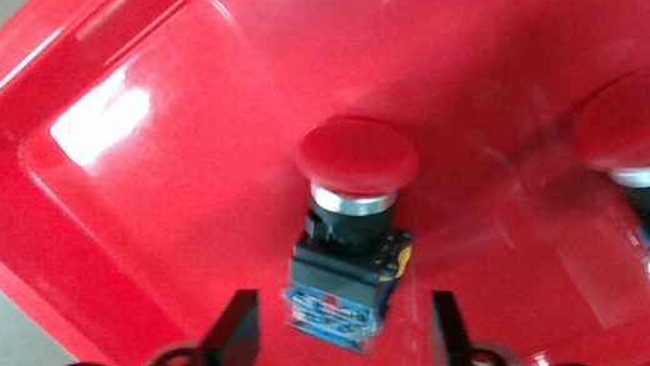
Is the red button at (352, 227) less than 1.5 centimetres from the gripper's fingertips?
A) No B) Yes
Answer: A) No
